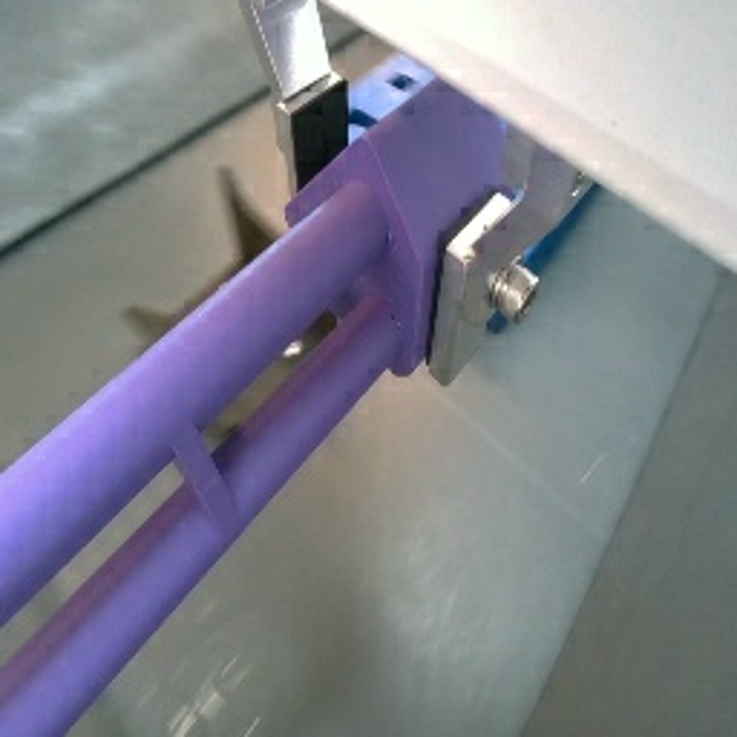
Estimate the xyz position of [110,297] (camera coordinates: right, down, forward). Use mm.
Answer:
(-215, -46, 385)

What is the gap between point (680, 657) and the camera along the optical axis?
0.204 m

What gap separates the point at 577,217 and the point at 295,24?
387mm

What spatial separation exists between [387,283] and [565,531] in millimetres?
230

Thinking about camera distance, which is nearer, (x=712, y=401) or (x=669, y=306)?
(x=712, y=401)

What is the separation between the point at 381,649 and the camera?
9.95 inches

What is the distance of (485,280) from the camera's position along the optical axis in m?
0.104

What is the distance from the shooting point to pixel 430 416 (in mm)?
327

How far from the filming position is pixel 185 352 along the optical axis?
0.086 m

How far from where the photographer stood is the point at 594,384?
1.118 ft

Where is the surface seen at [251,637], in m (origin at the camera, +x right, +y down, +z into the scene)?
(-0.062, 0.116, 0.256)

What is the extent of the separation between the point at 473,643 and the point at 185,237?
0.353 metres

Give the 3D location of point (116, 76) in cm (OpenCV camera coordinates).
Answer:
(-25.2, -22.8, 46.1)

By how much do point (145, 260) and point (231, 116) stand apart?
0.637 feet

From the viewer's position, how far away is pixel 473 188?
4.50 inches

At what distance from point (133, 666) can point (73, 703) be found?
0.625ft

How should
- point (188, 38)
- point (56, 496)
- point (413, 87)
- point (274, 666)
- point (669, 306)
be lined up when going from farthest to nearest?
1. point (188, 38)
2. point (413, 87)
3. point (669, 306)
4. point (274, 666)
5. point (56, 496)

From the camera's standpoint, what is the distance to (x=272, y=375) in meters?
0.336

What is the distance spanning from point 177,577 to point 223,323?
0.042 m

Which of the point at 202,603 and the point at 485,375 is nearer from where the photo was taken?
the point at 202,603

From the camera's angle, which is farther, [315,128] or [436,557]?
[436,557]

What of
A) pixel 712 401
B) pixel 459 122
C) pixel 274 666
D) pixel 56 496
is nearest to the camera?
pixel 56 496

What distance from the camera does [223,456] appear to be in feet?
0.343
